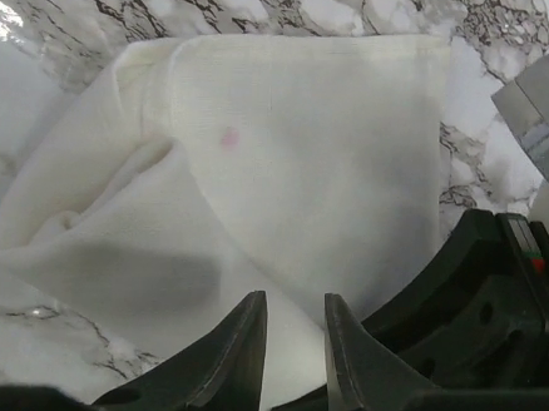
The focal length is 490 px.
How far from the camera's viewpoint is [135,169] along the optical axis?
168mm

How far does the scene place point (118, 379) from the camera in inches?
7.48

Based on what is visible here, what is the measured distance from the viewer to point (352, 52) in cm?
21.2

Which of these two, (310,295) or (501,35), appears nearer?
(310,295)

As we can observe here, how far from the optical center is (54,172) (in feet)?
0.518

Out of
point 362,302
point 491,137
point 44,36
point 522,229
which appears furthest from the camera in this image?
point 491,137

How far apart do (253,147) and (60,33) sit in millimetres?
75

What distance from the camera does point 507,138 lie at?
0.282m

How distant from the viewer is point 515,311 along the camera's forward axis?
14.3cm

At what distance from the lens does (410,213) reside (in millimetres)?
250

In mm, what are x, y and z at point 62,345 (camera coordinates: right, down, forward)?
(-75, 50, 177)

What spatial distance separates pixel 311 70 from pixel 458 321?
114 millimetres

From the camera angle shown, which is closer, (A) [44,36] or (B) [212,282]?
(A) [44,36]

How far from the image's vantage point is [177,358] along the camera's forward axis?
0.094m

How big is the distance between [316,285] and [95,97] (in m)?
0.124

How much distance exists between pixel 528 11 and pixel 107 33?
0.226m

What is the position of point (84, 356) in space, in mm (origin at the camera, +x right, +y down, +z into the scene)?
(-69, 55, 181)

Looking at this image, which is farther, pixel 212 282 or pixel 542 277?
pixel 212 282

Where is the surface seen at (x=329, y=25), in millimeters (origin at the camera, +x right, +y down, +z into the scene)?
(23, -73, 205)

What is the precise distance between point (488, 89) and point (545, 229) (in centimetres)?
11.7

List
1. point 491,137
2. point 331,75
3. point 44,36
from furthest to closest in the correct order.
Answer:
point 491,137 → point 331,75 → point 44,36

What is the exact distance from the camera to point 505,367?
0.497ft

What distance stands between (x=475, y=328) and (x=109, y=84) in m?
0.141
